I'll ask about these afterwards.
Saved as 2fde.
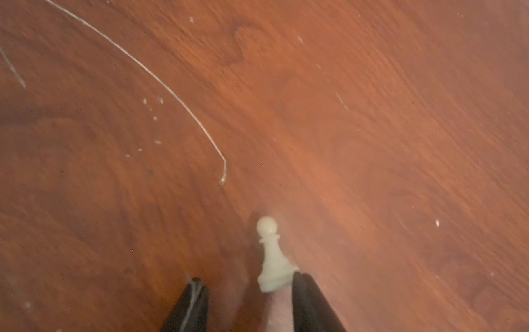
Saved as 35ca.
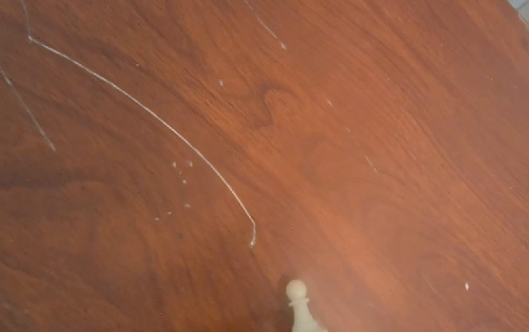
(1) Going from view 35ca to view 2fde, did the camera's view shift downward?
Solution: yes
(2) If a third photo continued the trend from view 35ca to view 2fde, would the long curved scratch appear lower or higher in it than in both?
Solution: higher
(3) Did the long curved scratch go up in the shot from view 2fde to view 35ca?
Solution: no
